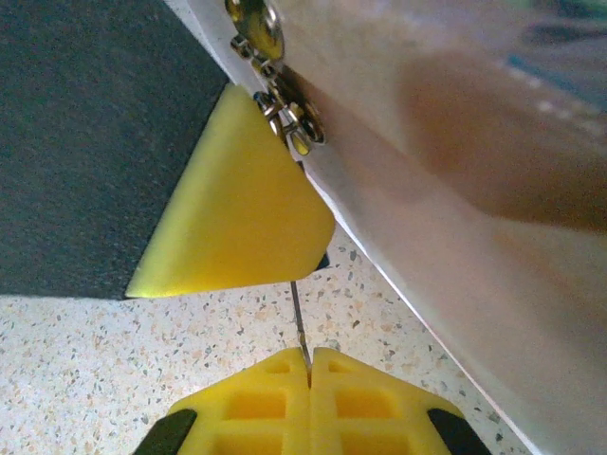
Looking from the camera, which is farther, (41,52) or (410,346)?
(410,346)

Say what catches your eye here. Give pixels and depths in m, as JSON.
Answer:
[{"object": "thin key", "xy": [298, 318], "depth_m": 0.160}]

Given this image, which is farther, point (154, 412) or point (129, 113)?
point (154, 412)

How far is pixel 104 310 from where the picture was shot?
202 millimetres

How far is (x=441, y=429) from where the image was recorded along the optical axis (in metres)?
0.058

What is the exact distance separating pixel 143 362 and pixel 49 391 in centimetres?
6.1

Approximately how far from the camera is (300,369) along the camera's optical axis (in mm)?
79

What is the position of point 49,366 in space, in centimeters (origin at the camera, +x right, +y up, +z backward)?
(-13.9, -7.4, -20.0)

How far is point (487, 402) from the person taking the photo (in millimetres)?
122

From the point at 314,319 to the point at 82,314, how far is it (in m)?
0.139

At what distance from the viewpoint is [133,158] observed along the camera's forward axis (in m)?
0.052

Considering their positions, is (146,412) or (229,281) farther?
(146,412)

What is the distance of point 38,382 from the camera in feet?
0.651

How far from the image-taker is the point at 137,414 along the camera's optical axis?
0.169 m

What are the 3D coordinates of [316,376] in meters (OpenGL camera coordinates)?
(0.002, -0.030, -0.075)

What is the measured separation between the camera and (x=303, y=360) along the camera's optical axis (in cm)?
8.3

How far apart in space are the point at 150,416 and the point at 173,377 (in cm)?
1.9

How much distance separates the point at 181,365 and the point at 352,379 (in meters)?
0.122
